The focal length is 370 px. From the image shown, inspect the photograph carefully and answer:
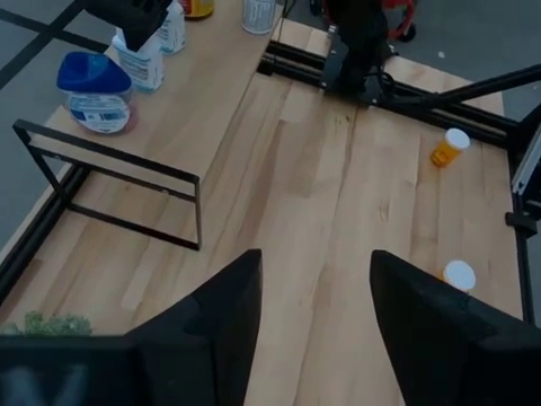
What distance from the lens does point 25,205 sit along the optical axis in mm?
1452

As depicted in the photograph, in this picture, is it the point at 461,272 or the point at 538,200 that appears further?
the point at 538,200

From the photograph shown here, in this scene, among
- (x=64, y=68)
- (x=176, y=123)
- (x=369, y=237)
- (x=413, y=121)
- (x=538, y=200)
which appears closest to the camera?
(x=64, y=68)

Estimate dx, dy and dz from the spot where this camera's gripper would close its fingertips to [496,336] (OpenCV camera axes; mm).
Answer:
(21, 2, -52)

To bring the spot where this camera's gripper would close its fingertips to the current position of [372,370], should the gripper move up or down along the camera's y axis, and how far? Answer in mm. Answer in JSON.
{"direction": "down", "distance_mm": 211}

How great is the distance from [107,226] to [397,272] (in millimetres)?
524

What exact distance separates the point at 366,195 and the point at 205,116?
317 mm

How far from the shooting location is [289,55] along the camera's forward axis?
2.519ft

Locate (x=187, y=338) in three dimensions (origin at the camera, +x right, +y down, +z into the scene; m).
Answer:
(-0.013, 0.022, 0.058)

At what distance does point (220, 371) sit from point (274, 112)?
670mm

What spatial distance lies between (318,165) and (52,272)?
43.7 centimetres

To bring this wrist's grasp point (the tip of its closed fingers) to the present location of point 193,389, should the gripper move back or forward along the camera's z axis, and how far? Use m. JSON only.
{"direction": "back", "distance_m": 0.060}

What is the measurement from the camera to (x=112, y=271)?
507 mm

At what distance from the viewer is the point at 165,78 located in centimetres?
49.4

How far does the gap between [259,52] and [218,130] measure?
168mm

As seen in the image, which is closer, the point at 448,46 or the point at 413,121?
the point at 413,121

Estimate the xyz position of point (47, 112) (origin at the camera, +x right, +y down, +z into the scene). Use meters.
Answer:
(-0.997, -0.407, 1.681)

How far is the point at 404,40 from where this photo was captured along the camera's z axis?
7.703 feet

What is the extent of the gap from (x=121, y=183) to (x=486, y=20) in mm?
3081

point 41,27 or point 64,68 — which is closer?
point 64,68

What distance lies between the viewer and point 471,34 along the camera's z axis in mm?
2515

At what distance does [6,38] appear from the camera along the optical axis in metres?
1.86

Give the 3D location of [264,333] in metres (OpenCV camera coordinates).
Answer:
(-0.008, 0.177, 0.497)

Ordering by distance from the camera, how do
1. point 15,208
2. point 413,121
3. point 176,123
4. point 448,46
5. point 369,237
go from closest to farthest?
point 176,123
point 369,237
point 413,121
point 15,208
point 448,46

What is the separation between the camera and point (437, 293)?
0.244ft

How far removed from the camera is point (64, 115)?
442 mm

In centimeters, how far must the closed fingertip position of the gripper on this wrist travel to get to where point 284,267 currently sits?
44.5
